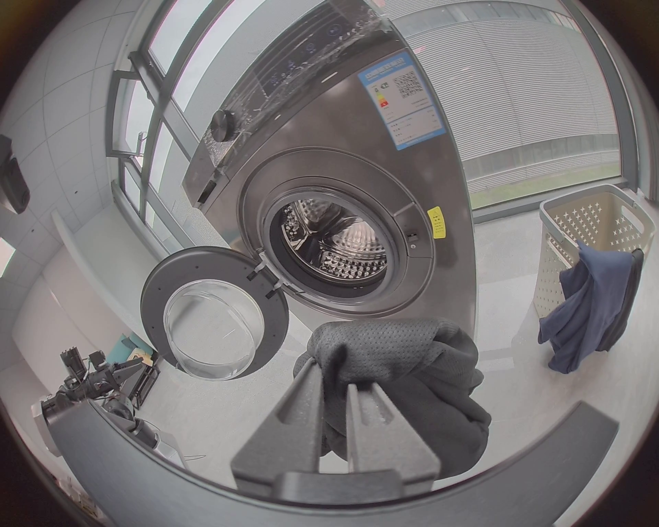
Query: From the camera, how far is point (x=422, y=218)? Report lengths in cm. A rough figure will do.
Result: That's 25 cm.
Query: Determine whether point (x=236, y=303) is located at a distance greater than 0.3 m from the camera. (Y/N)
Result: Y
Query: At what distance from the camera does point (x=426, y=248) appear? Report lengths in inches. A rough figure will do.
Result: That's 11 in.
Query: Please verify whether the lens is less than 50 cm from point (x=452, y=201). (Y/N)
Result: Y
